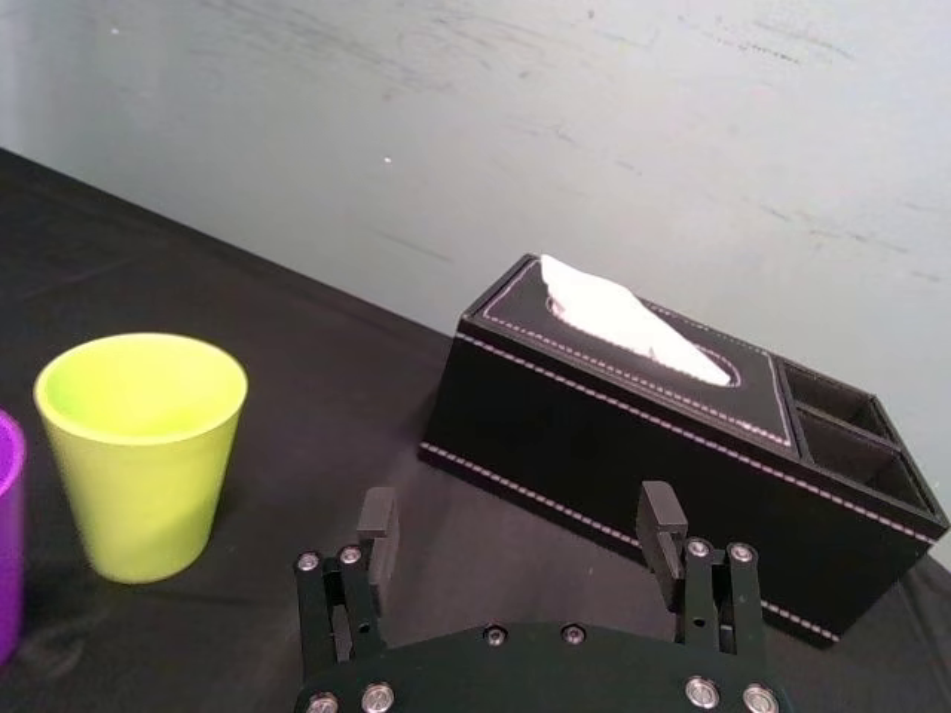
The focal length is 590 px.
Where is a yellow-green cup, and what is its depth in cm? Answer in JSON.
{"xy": [141, 447], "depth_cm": 17.8}
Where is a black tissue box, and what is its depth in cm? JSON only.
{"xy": [684, 431], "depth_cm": 27.3}
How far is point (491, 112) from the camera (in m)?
0.63
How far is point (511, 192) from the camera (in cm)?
65.5
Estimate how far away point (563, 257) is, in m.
0.67
